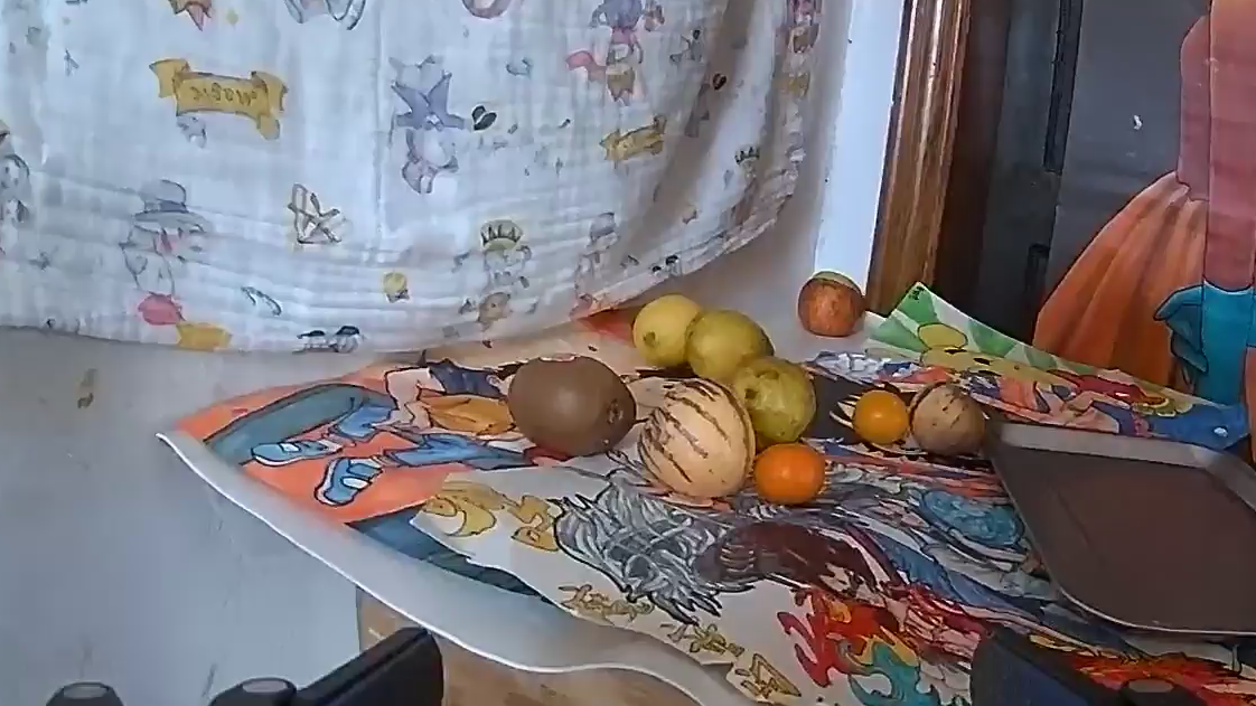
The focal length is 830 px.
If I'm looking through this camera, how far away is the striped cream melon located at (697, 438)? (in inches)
14.2
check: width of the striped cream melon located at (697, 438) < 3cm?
no
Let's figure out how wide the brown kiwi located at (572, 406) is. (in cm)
6.1
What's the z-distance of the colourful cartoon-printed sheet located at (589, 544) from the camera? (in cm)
28.6
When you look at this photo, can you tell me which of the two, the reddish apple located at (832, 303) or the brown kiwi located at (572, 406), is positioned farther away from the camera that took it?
reddish apple
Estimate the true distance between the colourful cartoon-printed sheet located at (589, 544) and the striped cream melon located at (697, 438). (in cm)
9.0
